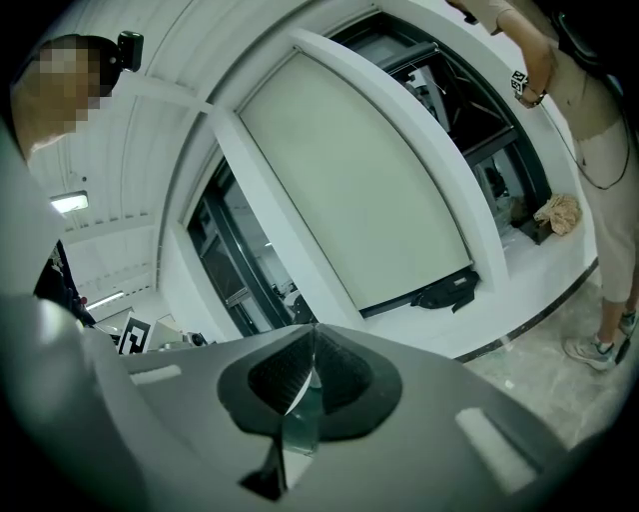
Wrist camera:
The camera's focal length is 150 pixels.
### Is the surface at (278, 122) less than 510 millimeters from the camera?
no

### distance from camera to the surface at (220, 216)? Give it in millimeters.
1496 millimeters

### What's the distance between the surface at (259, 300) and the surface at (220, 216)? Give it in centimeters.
102.9 centimeters

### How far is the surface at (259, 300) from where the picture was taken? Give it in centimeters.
144.9 centimeters

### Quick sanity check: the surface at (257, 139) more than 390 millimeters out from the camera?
yes

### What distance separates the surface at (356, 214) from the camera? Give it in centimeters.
80.7 centimeters

